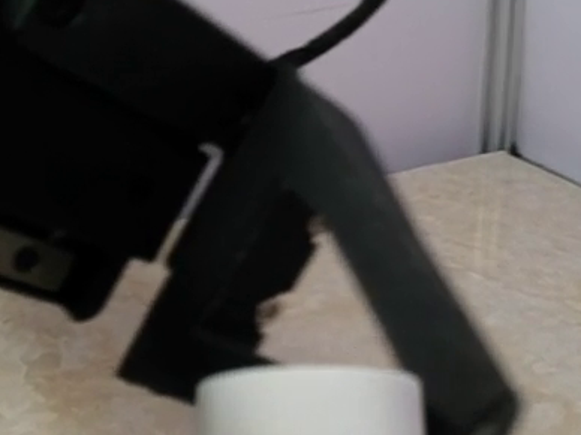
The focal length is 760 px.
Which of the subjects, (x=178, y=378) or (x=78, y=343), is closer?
(x=178, y=378)

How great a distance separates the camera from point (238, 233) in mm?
137

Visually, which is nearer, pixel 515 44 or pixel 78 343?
pixel 78 343

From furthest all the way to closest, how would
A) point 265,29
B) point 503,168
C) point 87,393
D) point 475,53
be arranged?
point 475,53 > point 503,168 > point 265,29 > point 87,393

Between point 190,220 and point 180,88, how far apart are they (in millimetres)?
28

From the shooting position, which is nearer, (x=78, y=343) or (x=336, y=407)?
(x=336, y=407)

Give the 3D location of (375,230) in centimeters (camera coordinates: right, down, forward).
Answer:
(1.3, 0.2, 11.6)

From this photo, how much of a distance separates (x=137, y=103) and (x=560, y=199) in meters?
0.702

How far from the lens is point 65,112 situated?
0.418ft

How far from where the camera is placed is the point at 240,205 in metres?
0.139

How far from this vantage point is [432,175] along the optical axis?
2.712ft

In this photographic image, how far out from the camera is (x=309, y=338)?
21.26 inches

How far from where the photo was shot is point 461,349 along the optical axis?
3.96 inches

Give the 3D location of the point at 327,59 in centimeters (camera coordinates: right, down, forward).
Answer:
(3.9, -17.0, 80.9)

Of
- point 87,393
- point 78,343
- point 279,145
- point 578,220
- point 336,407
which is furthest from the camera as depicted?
point 578,220

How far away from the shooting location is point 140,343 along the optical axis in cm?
14.5

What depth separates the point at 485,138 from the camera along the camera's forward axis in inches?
37.28

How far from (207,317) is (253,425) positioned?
6.0 cm

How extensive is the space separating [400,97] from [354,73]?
0.242 feet

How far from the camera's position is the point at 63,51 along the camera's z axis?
115mm

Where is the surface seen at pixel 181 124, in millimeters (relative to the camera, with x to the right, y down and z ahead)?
(-19, -17, 136)

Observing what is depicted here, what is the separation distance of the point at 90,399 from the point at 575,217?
0.491m

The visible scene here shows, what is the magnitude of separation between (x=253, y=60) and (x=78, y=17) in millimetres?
36
